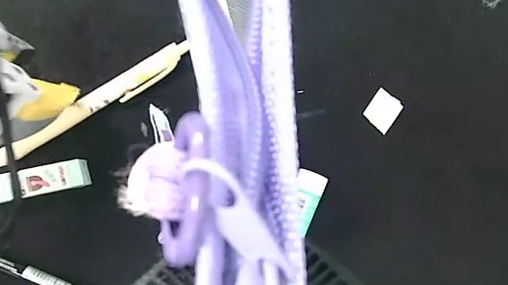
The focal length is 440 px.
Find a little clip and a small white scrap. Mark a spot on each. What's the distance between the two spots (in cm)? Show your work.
Little clip: at (160, 124), depth: about 29.1 cm
Small white scrap: at (382, 108), depth: about 31.1 cm
Offset across the image: about 15.0 cm
Depth offset = 31.1 - 29.1 = 2.0 cm
Distance = sqrt(offset across the image^2 + depth offset^2) = sqrt(15.0^2 + 2.0^2) = 15.1 cm
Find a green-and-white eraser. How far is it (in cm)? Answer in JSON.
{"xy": [34, 182], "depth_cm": 27.1}
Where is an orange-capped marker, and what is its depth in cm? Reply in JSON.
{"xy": [40, 280], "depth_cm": 27.6}
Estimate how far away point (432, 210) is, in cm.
31.6
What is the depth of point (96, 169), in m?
0.286
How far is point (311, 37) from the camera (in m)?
0.305
